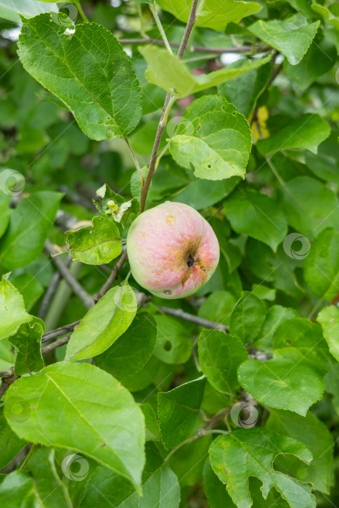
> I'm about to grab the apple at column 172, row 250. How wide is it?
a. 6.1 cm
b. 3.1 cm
a
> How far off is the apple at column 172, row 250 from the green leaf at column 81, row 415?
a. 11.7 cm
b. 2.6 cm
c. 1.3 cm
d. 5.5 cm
a
